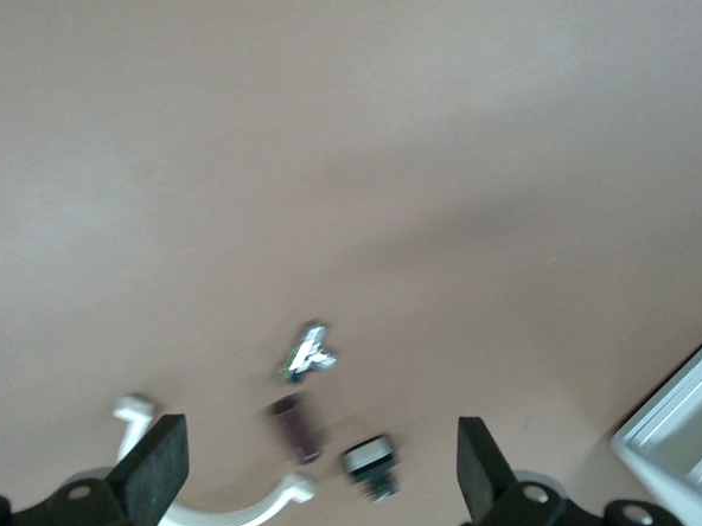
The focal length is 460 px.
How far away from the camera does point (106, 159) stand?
38.0cm

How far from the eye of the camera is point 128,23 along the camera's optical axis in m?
0.366

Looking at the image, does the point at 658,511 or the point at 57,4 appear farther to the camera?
the point at 57,4

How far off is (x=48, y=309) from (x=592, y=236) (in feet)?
1.724

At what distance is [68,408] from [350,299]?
0.273 metres

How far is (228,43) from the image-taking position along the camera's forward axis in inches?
15.07

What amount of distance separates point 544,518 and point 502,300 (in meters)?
0.393

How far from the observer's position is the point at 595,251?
485 mm

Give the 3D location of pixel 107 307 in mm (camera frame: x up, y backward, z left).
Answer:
(-39, -400, 213)

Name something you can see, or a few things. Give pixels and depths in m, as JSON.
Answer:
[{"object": "dark brown cylinder", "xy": [295, 425], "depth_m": 0.427}]

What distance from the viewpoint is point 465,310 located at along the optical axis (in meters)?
0.466

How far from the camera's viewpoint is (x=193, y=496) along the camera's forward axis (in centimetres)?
44.4

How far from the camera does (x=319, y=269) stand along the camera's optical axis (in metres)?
0.430

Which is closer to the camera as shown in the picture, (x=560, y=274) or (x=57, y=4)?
(x=57, y=4)

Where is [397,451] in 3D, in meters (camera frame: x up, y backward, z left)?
(-0.199, -0.478, -0.049)

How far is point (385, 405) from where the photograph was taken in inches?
18.38

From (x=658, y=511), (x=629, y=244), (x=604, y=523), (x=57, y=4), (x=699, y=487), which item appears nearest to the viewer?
(x=604, y=523)

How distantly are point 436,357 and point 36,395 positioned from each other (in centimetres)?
37.3
